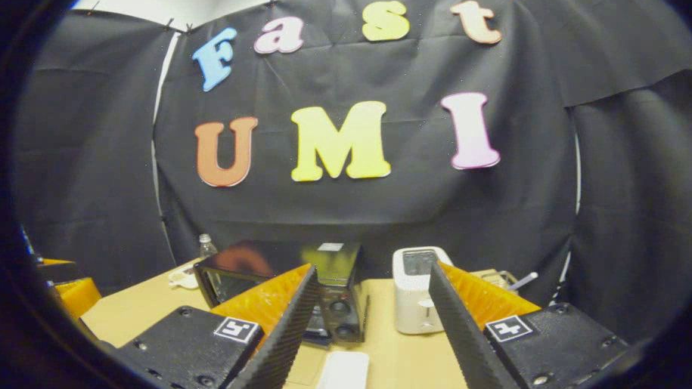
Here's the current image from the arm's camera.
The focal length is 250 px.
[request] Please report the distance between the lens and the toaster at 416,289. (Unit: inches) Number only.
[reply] 15.8
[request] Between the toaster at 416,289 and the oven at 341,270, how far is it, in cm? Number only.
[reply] 14.3
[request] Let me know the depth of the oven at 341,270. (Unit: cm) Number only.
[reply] 43.1
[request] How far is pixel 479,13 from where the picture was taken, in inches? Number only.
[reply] 24.1
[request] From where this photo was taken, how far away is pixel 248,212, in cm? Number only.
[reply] 87.2
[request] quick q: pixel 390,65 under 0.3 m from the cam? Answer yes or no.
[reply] No
